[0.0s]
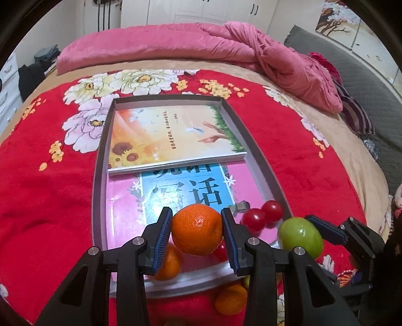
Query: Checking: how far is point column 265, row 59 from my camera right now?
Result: Point column 265, row 59 sits about 18.9 inches away.
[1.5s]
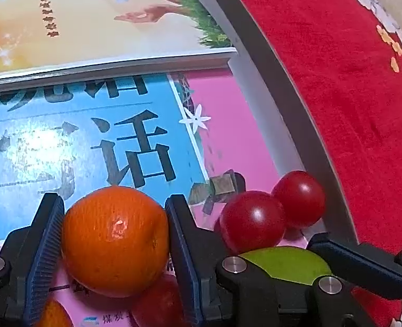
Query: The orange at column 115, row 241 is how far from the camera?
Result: Roughly 3.9 inches.
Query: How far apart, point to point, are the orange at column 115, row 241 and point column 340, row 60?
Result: Around 10.0 inches.
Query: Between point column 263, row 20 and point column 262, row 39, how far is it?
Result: Best guess: 2.4 inches.
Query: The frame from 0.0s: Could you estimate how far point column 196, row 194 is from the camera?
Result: It's 7.7 inches away.
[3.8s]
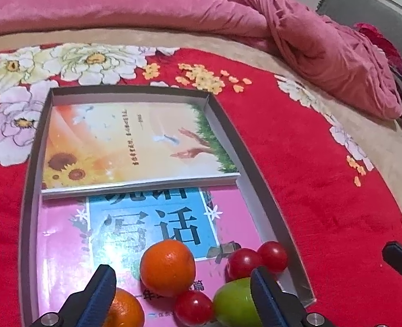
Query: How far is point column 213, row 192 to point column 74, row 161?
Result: Estimated: 5.8 inches.
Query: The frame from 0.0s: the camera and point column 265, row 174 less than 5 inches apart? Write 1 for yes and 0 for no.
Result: 0
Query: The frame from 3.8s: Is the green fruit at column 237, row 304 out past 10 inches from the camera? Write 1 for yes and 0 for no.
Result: 0
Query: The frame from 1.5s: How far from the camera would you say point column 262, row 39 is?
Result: About 7.7 inches from the camera.
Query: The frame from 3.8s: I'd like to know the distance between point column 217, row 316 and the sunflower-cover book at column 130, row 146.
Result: Just about 7.4 inches.
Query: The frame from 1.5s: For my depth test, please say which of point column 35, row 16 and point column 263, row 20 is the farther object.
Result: I'd go with point column 263, row 20.
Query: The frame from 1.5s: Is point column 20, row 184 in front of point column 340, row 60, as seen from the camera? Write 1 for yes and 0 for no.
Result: 1
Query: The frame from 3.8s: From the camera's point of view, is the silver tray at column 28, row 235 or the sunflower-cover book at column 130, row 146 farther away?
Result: I'd go with the sunflower-cover book.
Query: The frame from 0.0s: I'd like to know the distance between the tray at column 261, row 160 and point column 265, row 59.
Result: Close to 22.1 inches.
